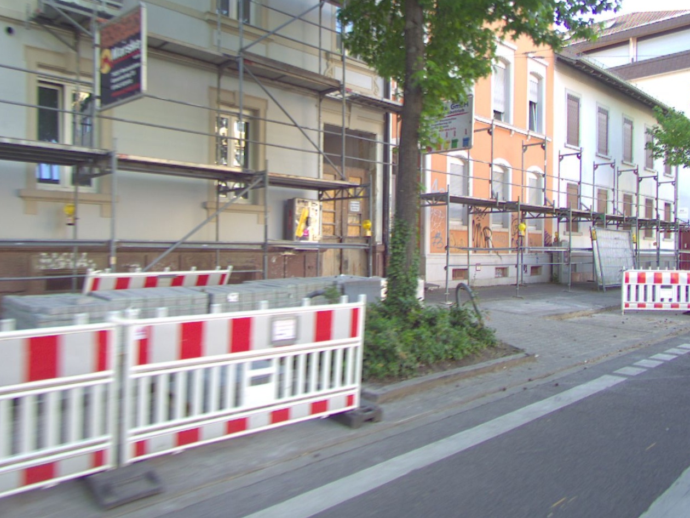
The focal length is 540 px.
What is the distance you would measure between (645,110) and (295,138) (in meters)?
21.4

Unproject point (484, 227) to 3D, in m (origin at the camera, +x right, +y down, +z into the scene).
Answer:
(4.21, -0.94, 16.98)

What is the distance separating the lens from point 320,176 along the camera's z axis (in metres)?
12.0

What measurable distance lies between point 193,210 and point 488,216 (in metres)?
10.2

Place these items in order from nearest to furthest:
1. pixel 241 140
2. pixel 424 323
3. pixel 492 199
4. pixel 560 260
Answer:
pixel 424 323 < pixel 241 140 < pixel 492 199 < pixel 560 260

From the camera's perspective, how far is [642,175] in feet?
85.9

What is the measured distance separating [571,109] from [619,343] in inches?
567

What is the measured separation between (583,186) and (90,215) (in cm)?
1890

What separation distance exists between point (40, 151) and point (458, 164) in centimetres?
1195

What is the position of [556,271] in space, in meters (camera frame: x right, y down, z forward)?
(7.41, 0.40, 20.08)

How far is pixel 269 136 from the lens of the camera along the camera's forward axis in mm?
11059

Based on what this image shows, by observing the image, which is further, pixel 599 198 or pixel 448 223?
pixel 599 198

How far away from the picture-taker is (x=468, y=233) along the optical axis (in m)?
16.3

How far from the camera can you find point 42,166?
8.26m

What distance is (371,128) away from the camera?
13258mm

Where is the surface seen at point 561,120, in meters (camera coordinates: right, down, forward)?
(7.78, -4.82, 20.42)

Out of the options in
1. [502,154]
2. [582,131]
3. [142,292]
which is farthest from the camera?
[582,131]

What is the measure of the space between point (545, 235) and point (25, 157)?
16.9m

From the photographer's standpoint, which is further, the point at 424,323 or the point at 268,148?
the point at 268,148

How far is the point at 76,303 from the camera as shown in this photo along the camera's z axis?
5.13m

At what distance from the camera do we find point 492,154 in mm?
17136

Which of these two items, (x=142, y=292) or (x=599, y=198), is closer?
(x=142, y=292)

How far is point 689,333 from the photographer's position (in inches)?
410
